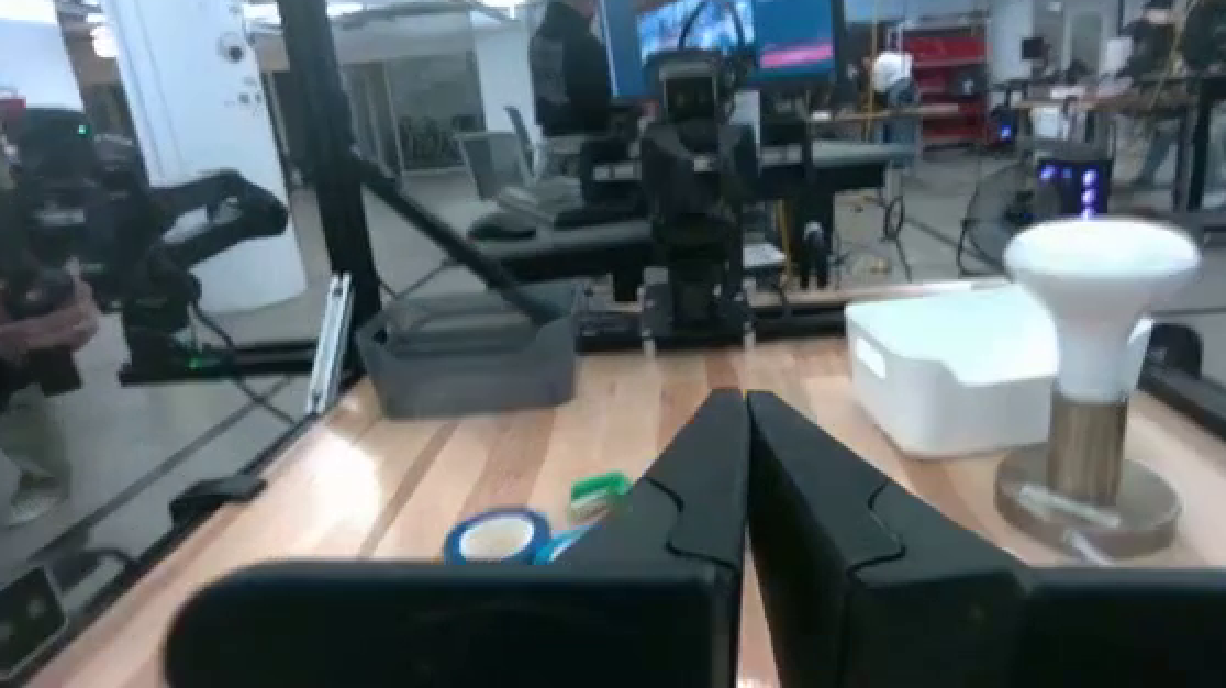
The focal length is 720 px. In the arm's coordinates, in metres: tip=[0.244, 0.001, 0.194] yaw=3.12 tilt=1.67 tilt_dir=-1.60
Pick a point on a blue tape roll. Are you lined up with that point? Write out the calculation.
Blue tape roll: at (497, 537)
Spot straight below the gripper: below the picture
Gap right in the picture ~ -0.130 m
Gap up in the picture ~ 0.270 m
Picture right, in the arm's axes = (cos(yaw), sin(yaw)) = (cos(3.12), sin(3.12)) = (-1.000, 0.022)
Picture up, in the arm's axes = (-sin(yaw), cos(yaw)) = (-0.022, -1.000)
Move = gap right * picture right + gap up * picture up = -0.130 * (-1.000, 0.022) + 0.270 * (-0.022, -1.000) = (0.124, -0.273) m
Goal = tip + move = (0.244, 0.001) + (0.124, -0.273) = (0.368, -0.272) m
Distance to move = sqrt(0.124**2 + (-0.273)**2) = 0.300 m
Lined up (within 0.02 m)? 0.300 >= 0.02, so no
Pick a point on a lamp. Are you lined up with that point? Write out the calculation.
Lamp: at (1104, 267)
Spot straight below the gripper: below the picture
Gap right in the picture ~ 0.206 m
Gap up in the picture ~ 0.253 m
Picture right, in the arm's axes = (cos(yaw), sin(yaw)) = (cos(3.12), sin(3.12)) = (-1.000, 0.022)
Picture up, in the arm's axes = (-sin(yaw), cos(yaw)) = (-0.022, -1.000)
Move = gap right * picture right + gap up * picture up = 0.206 * (-1.000, 0.022) + 0.253 * (-0.022, -1.000) = (-0.212, -0.248) m
Goal = tip + move = (0.244, 0.001) + (-0.212, -0.248) = (0.032, -0.247) m
Distance to move = sqrt((-0.212)**2 + (-0.248)**2) = 0.326 m
Lined up (within 0.02 m)? 0.326 >= 0.02, so no
